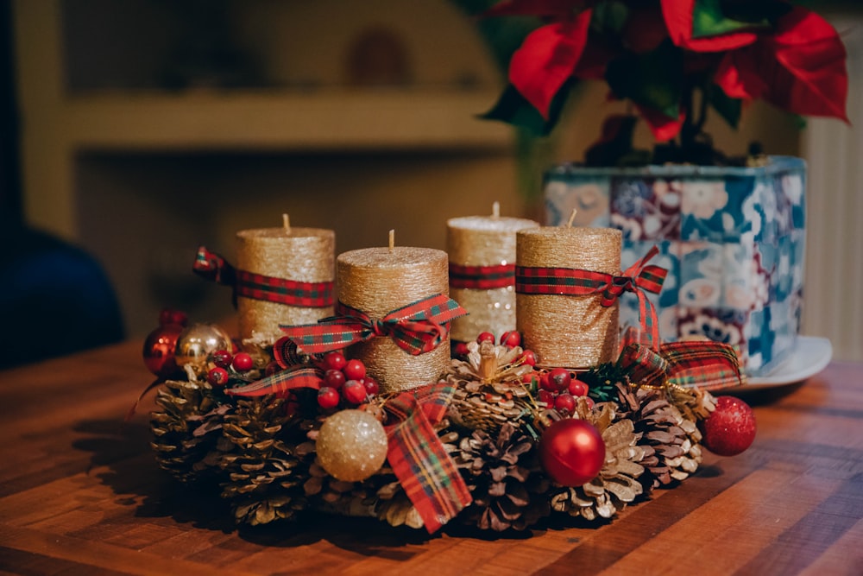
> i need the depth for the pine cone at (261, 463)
0.806m
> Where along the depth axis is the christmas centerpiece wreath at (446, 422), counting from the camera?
0.793m
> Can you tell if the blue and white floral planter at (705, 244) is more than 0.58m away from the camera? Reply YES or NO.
YES
